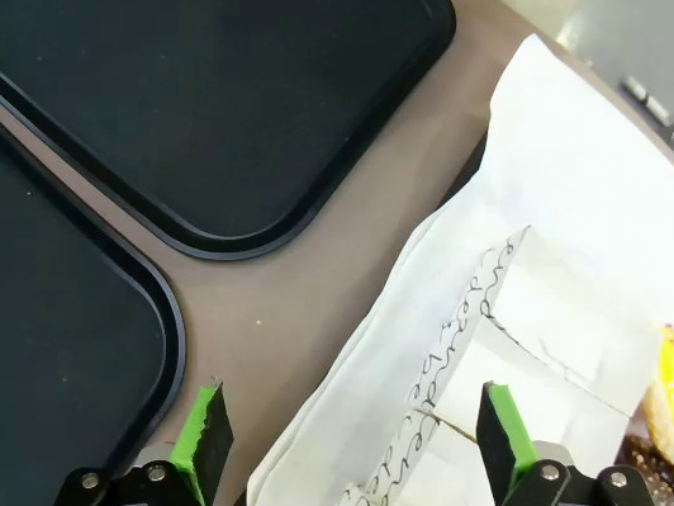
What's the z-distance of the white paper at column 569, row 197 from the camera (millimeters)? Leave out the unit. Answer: 253
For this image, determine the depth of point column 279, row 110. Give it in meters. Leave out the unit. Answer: 0.242
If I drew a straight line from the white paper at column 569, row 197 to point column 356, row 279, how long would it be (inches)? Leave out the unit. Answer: 5.4
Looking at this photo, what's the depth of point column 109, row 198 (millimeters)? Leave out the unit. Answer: 220
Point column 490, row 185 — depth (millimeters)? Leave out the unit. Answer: 248
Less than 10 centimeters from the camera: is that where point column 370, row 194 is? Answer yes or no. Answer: No.
